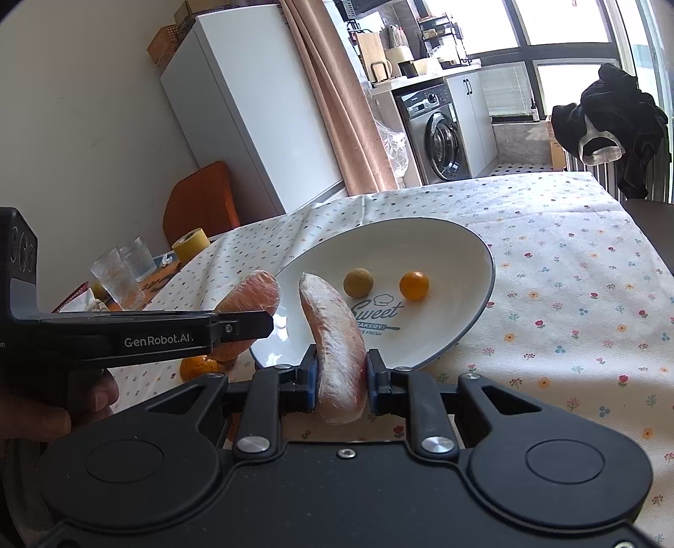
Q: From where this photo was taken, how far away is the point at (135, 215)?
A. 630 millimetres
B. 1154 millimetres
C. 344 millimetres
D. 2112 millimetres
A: B
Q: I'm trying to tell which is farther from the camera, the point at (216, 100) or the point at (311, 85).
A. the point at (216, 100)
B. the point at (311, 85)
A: B
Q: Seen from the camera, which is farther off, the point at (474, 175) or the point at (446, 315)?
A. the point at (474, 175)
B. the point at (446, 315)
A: A
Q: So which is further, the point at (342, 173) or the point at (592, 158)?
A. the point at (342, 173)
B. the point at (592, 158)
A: A
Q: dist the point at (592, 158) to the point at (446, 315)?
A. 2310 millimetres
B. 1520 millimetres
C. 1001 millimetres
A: C
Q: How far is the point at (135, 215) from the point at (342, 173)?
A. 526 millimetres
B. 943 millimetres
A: B
